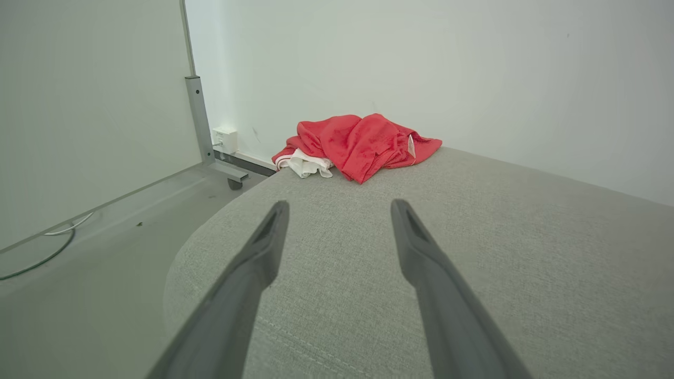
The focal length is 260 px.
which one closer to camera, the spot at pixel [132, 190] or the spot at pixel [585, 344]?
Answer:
the spot at pixel [585, 344]
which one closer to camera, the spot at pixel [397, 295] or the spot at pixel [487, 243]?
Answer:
the spot at pixel [397, 295]
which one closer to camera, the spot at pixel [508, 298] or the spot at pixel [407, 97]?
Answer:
the spot at pixel [508, 298]
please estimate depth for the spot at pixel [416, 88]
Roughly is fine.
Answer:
about 67 cm
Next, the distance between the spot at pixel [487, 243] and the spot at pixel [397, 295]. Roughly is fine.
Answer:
about 12 cm
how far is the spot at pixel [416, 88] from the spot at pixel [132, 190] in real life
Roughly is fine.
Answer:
about 86 cm
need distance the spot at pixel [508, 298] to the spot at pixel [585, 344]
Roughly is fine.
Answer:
about 6 cm
